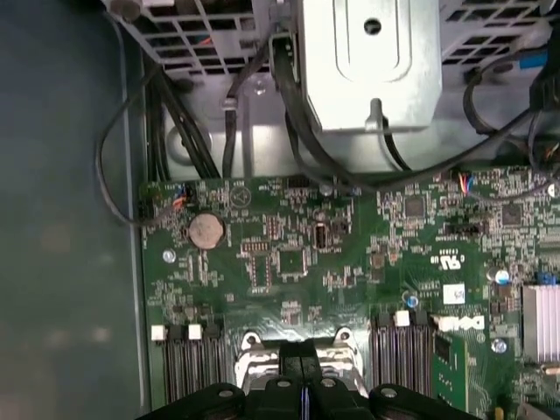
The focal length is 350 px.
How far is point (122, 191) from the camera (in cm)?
18.9
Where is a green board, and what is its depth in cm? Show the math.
Position in the image: (296, 262)
Opposite edges: (146, 288), (520, 297)
Apparent size = sqrt((520 - 146)**2 + (297 - 288)**2) = 374 px
True size ~ 22.4 cm
Distance from the camera = focal length * true size / apparent size = 350 * 22.4 / 374 = 21.0 cm
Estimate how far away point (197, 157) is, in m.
0.212
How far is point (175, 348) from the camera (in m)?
0.204
